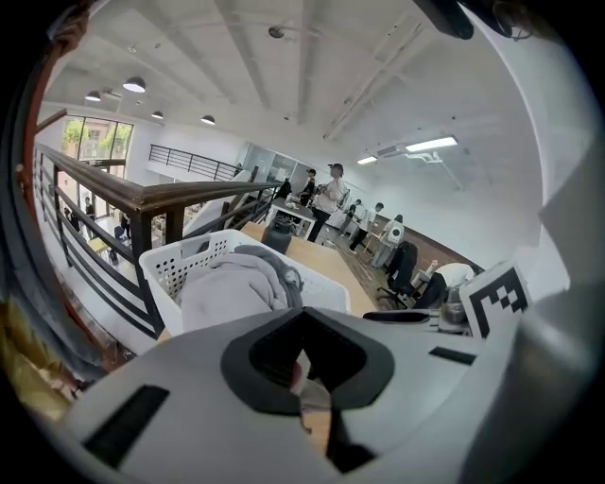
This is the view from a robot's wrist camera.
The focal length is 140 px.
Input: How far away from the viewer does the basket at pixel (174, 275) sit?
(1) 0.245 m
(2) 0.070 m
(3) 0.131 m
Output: 1
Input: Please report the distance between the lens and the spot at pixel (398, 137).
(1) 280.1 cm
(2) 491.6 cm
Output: 1
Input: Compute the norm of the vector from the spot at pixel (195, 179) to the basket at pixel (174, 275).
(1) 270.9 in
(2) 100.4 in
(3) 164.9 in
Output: 1
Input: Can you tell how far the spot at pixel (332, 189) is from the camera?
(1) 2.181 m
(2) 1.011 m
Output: 1
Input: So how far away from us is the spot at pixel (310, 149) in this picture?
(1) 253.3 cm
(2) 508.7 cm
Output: 2
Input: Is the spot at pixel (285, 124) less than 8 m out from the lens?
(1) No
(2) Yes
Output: 2
